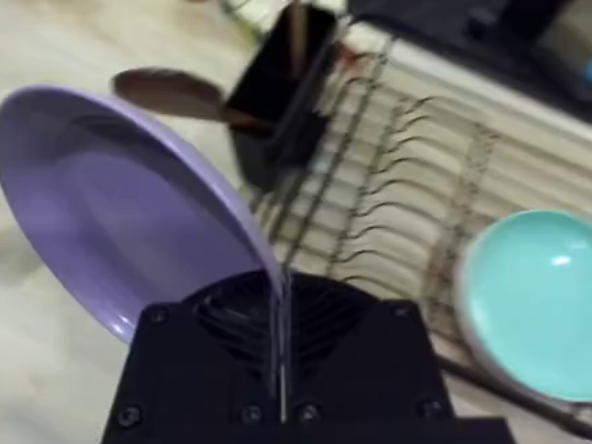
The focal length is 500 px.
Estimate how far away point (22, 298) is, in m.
0.478
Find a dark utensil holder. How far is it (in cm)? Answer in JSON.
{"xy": [276, 94], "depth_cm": 47.5}
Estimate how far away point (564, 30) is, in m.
1.590
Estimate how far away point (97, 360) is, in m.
0.462
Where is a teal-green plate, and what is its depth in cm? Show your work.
Position in the image: (565, 304)
Opposite edges: (558, 211), (558, 401)
Span in the image = 401 − 211 = 190 px
True span ≈ 17.7 cm
Distance from the camera = focal length × true span ÷ span in the image = 500 × 17.7 ÷ 190 = 46.6 cm
